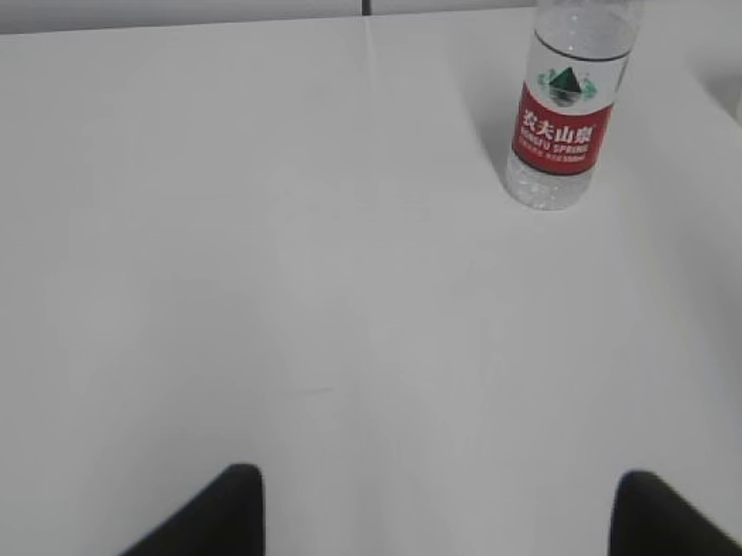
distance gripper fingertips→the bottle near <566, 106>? approximately 337 millimetres
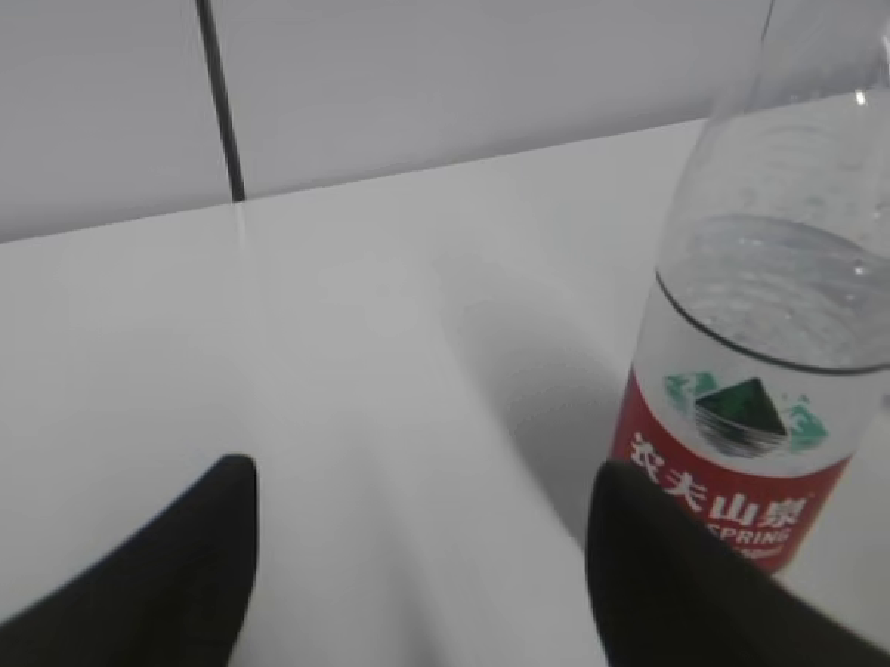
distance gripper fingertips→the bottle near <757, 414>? approximately 95 millimetres
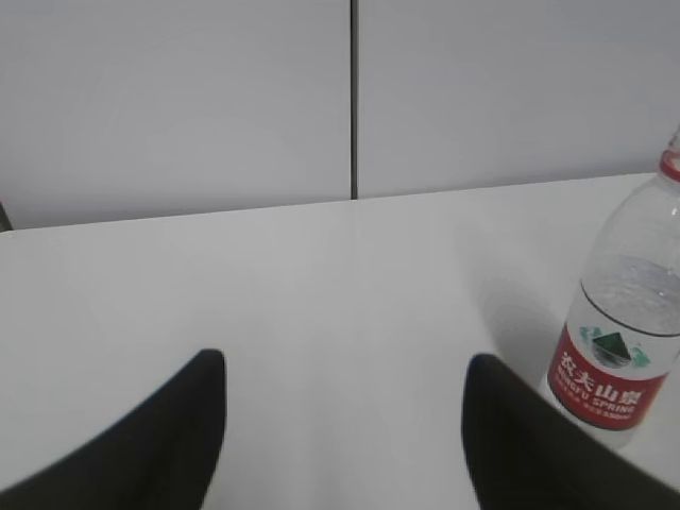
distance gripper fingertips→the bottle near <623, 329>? approximately 217 millimetres
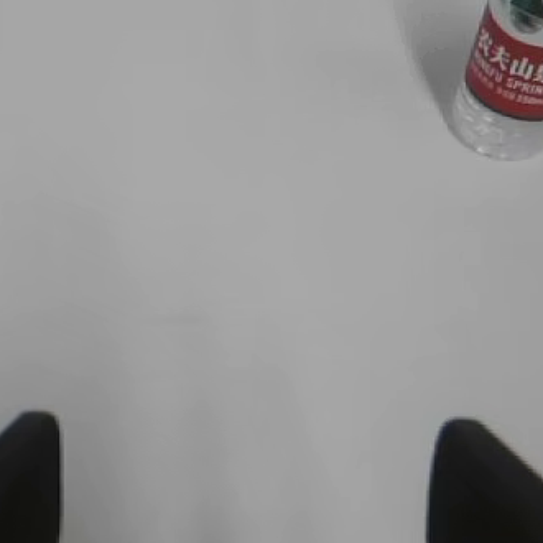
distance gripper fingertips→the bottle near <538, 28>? approximately 340 millimetres
